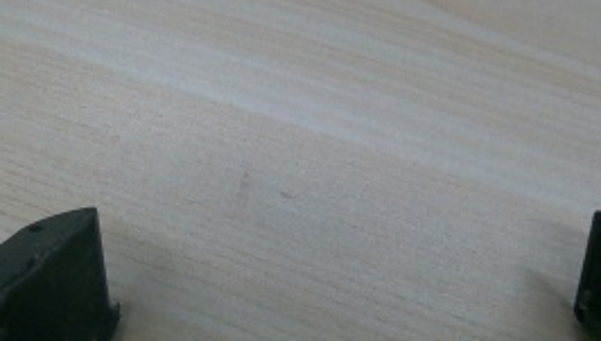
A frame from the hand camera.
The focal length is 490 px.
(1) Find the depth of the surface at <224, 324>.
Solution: It's roughly 3.7 inches from the lens.
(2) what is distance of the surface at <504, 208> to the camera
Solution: The surface at <504, 208> sits about 4.3 inches away.
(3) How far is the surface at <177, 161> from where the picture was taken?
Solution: 4.5 inches or so.
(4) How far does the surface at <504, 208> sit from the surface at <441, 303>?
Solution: Best guess: 1.1 inches.
